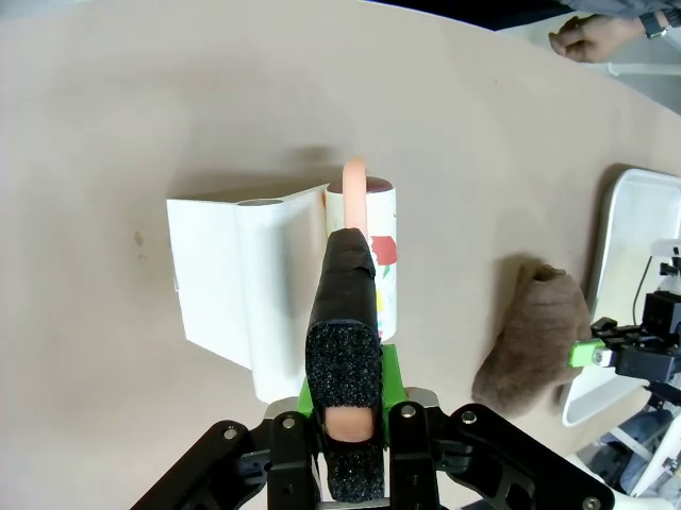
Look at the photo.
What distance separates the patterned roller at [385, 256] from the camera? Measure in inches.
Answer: Approx. 9.3in.
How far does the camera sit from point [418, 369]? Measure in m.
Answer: Approx. 0.358m.
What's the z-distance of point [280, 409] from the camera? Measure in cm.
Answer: Approx. 11.7cm.
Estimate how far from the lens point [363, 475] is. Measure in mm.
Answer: Approx. 108mm.
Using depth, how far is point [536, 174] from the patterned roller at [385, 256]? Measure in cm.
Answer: Approx. 20.7cm.
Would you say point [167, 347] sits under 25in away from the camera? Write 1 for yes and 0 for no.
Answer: 1
